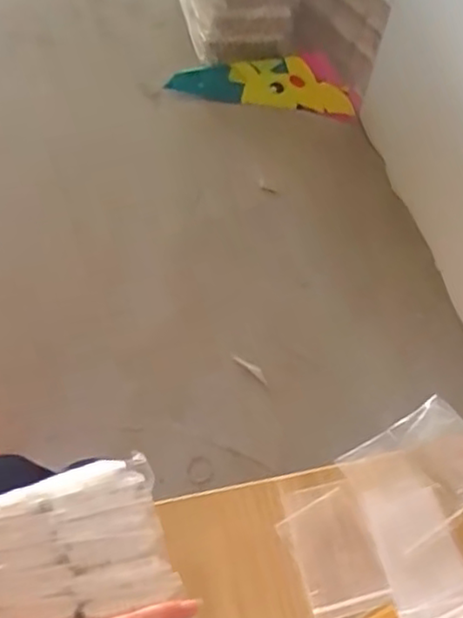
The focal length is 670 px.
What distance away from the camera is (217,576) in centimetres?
51.8

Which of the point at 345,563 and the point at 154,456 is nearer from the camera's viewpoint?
the point at 345,563

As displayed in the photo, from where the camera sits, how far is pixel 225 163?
4.723ft

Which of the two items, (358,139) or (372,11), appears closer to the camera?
(358,139)

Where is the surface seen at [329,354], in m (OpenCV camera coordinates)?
(0.196, 0.089, 1.315)

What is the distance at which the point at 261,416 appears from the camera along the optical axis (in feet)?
3.928

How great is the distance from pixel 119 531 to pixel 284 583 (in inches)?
5.50

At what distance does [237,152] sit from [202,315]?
0.370 metres

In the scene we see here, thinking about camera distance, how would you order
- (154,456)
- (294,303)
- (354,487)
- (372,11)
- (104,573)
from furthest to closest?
(372,11), (294,303), (154,456), (354,487), (104,573)

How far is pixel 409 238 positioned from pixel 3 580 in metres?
1.036

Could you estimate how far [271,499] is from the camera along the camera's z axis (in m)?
0.552

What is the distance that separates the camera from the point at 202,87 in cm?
166.1

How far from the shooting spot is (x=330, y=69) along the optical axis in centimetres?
169.3

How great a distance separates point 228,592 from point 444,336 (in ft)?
2.821

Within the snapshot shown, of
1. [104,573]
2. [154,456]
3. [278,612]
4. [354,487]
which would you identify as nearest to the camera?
[104,573]

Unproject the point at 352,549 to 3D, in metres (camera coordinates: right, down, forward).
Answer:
(0.097, 0.191, 0.527)

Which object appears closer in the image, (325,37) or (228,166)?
(228,166)

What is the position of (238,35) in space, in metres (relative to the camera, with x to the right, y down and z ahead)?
(0.020, -0.660, 1.635)

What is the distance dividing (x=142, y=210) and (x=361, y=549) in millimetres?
1016

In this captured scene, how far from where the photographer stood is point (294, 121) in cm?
148.2

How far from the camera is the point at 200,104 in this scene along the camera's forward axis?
161.9 centimetres

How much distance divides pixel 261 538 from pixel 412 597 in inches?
4.93

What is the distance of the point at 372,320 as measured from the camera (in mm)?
1301
